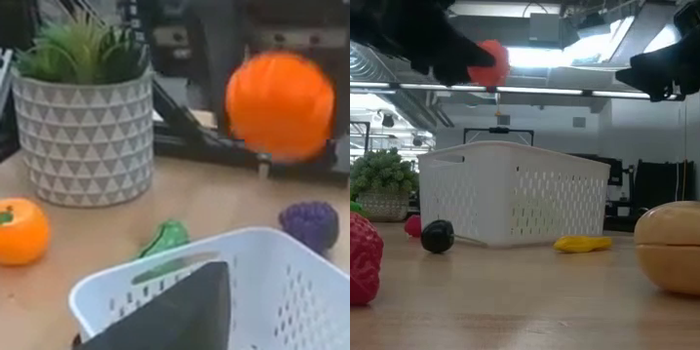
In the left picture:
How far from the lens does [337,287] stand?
1.082 feet

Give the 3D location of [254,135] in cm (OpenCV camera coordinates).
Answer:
(3.8, -1.9, 25.5)

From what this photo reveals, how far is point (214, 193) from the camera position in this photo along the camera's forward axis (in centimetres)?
62.4

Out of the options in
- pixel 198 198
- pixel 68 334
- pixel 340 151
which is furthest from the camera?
pixel 340 151

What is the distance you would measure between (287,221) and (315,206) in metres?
0.03

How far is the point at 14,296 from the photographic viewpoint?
0.46 metres

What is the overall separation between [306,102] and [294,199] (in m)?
0.38

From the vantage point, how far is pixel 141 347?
7.2 cm

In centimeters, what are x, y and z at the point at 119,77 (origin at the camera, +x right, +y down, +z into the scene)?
(-4.9, -9.4, 56.7)

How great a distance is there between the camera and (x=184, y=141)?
2.299 feet

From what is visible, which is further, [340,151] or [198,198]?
[340,151]

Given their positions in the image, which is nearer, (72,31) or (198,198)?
(72,31)

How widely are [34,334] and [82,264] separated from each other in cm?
9.2

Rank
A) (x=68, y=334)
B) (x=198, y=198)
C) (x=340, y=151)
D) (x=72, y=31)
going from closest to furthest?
1. (x=68, y=334)
2. (x=72, y=31)
3. (x=198, y=198)
4. (x=340, y=151)

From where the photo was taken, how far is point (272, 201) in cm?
60.7

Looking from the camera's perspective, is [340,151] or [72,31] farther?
[340,151]

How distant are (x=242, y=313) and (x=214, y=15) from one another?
210 millimetres

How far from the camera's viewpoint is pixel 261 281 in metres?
0.39

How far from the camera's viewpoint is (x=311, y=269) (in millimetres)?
349

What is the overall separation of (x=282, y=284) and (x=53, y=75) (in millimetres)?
311

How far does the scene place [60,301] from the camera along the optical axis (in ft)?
1.47

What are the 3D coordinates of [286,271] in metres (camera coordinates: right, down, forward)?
(0.077, 0.066, 0.372)

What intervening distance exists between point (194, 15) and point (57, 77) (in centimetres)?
27.5
